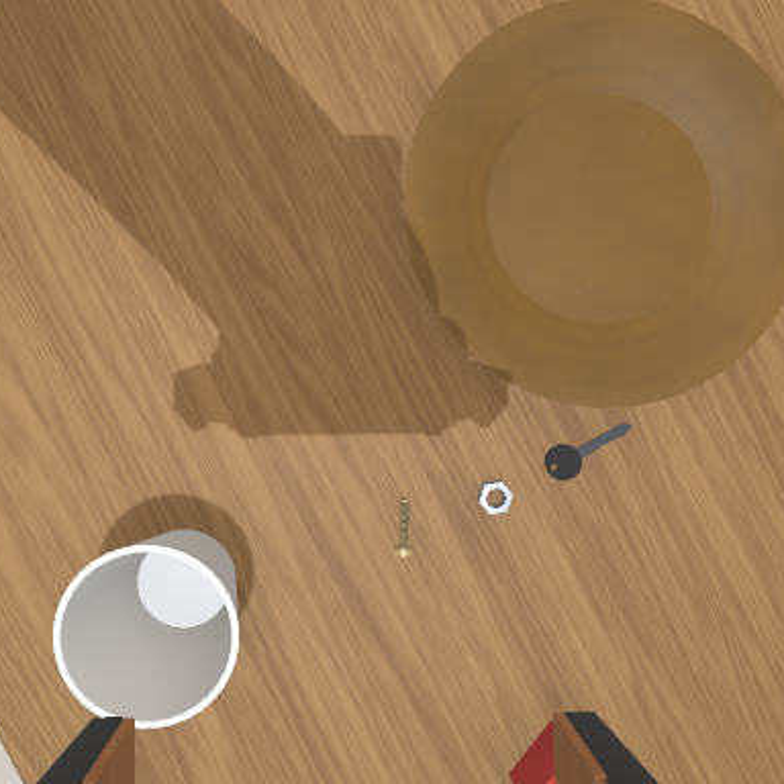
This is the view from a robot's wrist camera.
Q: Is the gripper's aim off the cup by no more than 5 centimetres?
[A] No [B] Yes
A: A
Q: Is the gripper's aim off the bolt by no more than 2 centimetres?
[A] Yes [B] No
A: B
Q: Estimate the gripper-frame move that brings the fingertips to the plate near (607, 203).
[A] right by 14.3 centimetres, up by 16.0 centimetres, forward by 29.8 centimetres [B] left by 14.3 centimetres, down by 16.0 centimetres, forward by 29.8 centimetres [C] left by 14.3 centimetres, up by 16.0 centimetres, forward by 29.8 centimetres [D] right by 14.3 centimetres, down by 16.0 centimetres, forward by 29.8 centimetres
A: A
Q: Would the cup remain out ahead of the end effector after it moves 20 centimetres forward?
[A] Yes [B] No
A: A
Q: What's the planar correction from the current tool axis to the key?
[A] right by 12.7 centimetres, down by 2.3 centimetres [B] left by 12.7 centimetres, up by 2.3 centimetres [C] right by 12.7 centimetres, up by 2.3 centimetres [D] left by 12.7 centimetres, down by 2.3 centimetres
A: C
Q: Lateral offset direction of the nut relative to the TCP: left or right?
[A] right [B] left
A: A
